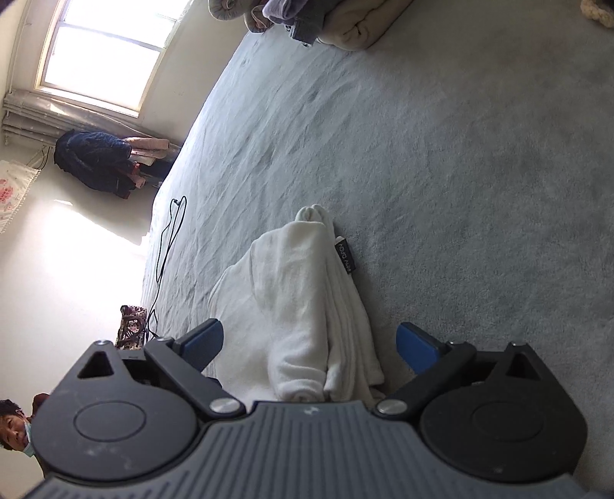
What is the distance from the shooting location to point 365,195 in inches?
7.96

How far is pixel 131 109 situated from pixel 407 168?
2932 mm

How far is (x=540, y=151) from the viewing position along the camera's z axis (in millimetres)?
101

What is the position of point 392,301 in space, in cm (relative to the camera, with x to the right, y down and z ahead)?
(5.0, 2.8, 16.3)

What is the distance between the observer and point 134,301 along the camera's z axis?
1915 mm

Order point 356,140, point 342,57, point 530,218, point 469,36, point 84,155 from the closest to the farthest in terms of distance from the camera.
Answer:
point 530,218 → point 469,36 → point 356,140 → point 342,57 → point 84,155

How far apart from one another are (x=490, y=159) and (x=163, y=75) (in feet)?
8.826

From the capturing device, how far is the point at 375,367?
152 millimetres

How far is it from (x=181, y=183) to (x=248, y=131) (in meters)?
0.689

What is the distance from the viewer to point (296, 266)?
6.70 inches

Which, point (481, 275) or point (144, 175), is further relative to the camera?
point (144, 175)

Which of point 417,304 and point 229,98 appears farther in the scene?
point 229,98

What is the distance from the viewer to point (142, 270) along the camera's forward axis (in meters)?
2.106

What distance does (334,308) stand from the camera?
159 mm

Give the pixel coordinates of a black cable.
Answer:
(168,245)

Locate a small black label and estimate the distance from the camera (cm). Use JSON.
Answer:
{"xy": [344, 255], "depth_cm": 19.4}

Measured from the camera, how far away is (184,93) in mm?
2079

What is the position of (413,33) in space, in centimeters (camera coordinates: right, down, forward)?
(9.7, -20.6, 19.3)

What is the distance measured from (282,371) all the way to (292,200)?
0.608ft
